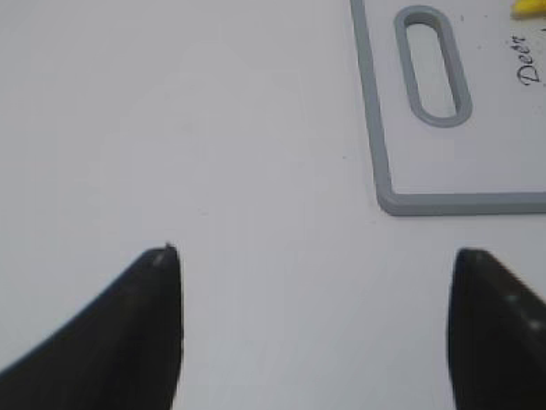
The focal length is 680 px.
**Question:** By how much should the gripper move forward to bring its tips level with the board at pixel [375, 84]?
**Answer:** approx. 323 millimetres

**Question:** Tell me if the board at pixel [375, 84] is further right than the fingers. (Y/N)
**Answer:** Y

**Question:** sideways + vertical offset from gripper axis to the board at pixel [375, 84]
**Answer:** right 44 millimetres / down 62 millimetres

